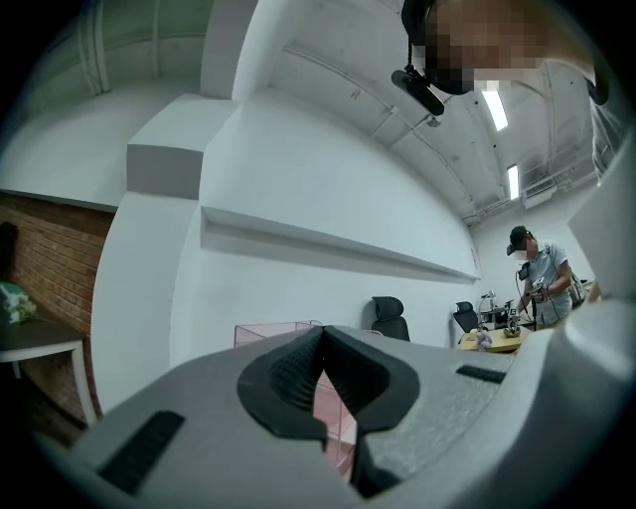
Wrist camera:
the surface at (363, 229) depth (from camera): 0.996m
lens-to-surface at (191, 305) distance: 0.548m
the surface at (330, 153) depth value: 1.101m
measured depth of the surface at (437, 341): 1.376m
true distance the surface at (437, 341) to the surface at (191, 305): 2.338m
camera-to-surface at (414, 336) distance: 1.185m
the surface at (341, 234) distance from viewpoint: 0.885m
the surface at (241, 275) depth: 0.705m
